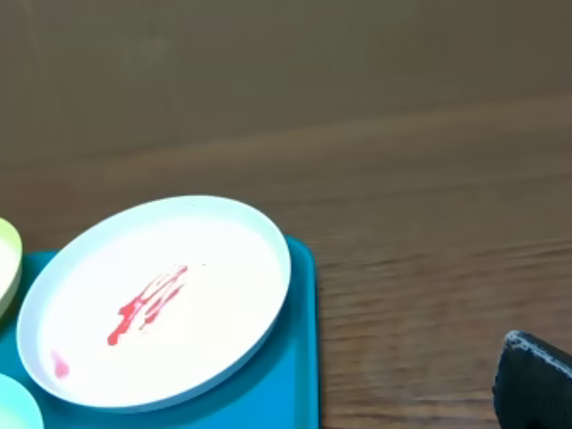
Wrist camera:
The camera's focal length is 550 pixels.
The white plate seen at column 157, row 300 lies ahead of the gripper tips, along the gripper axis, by 9.1 inches.
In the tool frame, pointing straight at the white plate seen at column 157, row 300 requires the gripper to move down.
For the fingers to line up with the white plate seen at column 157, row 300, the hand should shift 2.0 inches to the left.
